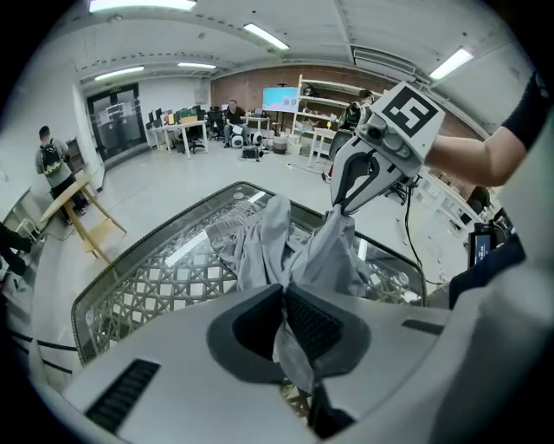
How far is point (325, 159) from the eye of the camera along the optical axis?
3006mm

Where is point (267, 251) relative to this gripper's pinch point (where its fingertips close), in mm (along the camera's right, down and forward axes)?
(-28, -1, 113)

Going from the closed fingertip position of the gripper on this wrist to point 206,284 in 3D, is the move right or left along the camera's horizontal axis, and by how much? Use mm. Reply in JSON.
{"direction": "left", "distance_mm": 135}

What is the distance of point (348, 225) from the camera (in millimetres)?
178

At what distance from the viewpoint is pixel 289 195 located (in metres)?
1.70

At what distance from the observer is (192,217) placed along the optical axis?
0.30 metres

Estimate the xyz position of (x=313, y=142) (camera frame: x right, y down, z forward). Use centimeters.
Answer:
(64.4, -146.1, 218.4)

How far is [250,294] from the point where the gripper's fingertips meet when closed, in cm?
3.7

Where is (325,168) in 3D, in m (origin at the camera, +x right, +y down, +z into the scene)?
(0.961, -1.099, 2.554)

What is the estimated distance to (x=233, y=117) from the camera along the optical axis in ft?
9.59

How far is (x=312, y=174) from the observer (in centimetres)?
226.7

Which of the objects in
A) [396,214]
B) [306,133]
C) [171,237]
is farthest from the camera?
[306,133]

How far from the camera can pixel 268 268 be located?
0.20 metres

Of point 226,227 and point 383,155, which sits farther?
point 226,227

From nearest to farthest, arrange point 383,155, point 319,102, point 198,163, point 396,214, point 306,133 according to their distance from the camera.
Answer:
point 383,155 < point 396,214 < point 198,163 < point 319,102 < point 306,133

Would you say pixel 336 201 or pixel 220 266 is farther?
pixel 220 266

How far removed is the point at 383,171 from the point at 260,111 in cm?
472.9

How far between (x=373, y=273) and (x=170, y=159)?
3.82 m

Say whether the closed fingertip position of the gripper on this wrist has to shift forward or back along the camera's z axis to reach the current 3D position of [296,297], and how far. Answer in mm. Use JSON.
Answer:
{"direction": "back", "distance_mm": 20}

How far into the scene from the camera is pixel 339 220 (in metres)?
0.17

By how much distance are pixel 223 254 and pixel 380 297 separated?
1.025 feet

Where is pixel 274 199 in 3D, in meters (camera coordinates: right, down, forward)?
(-0.010, -0.047, 0.287)

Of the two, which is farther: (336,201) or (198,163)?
(198,163)

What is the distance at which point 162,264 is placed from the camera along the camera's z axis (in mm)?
204

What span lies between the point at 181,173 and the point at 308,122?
10.166 ft

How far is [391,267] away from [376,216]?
171.5 cm

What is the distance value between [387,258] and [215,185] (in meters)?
1.95
